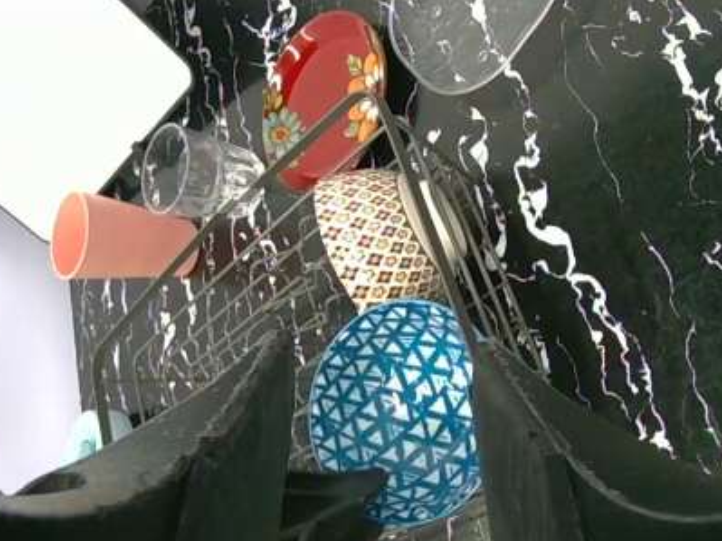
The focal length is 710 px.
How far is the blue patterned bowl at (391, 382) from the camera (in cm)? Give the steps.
Physical size ≈ 11.7 cm
Edges: (383, 304), (400, 525)
Size in pixels = √((400 - 383)² + (525 - 304)²) = 222 px
Depth = focal length × physical size / size in pixels = 710 × 11.7 / 222 = 37.4 cm
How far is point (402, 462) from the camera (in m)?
0.385
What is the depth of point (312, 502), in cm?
34.9
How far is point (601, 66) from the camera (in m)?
0.444
